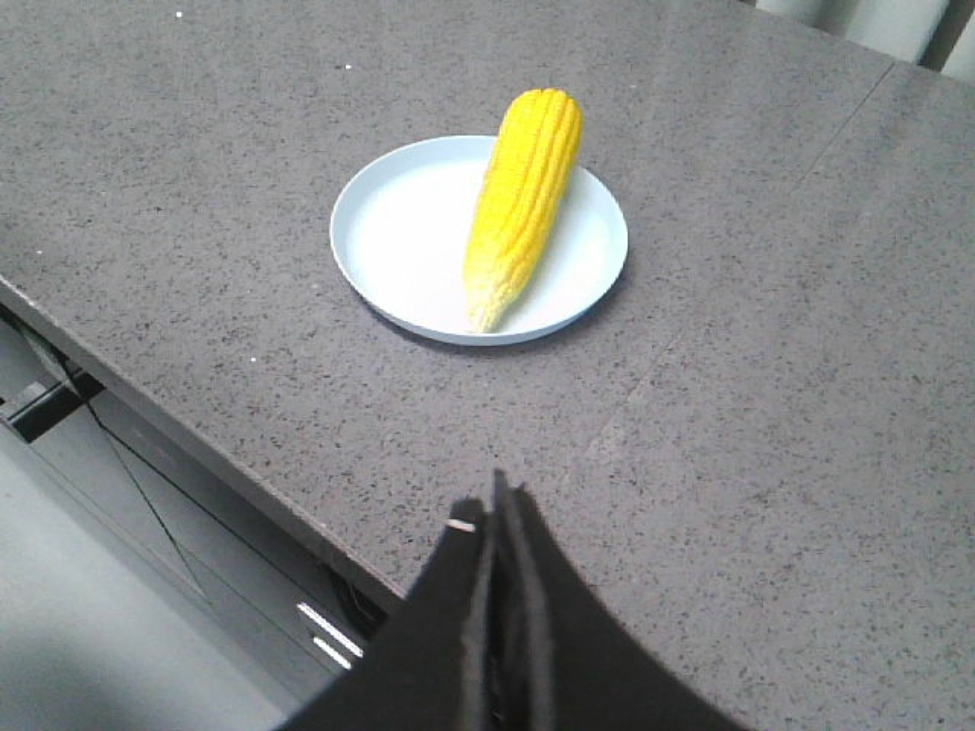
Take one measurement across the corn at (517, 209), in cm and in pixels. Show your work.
Real size ≈ 4.8 cm
Opposite edges: (479, 197), (555, 222)
Size in pixels = √((555 - 479)² + (222 - 197)²) = 80 px
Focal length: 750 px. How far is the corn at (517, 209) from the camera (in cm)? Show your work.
Distance = focal length · real size / size in pixels = 750 · 4.8 / 80 = 45.0 cm
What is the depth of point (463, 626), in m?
0.078
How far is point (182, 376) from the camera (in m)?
0.406
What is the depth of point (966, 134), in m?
0.594
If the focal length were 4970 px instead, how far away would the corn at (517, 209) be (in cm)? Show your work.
Distance = focal length · real size / size in pixels = 4970 · 4.8 / 80 = 298.2 cm
